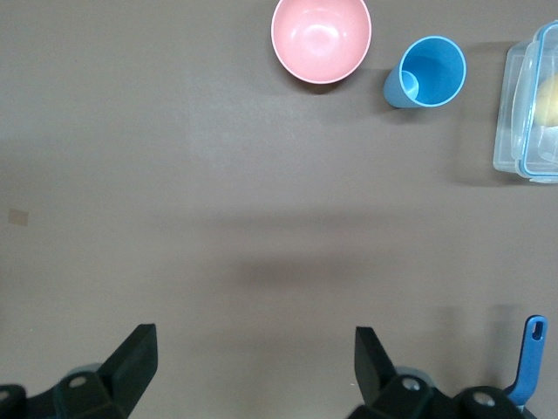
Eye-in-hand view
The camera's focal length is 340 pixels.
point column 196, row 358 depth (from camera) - 57.9 cm
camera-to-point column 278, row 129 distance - 52.2 cm
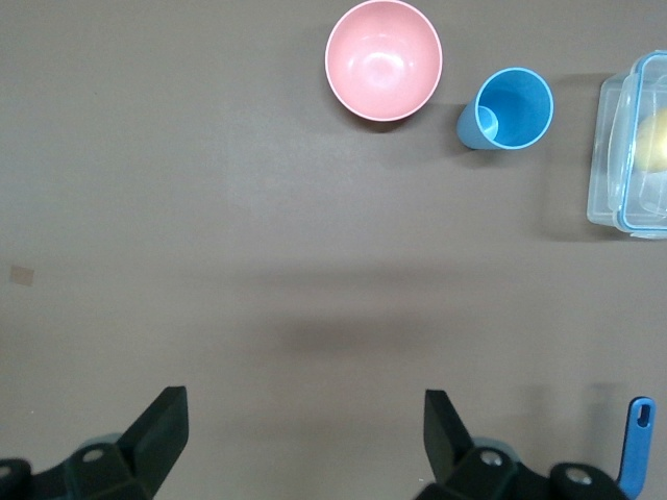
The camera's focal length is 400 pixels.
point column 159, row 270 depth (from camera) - 53.8 cm
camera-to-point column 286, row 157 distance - 52.4 cm
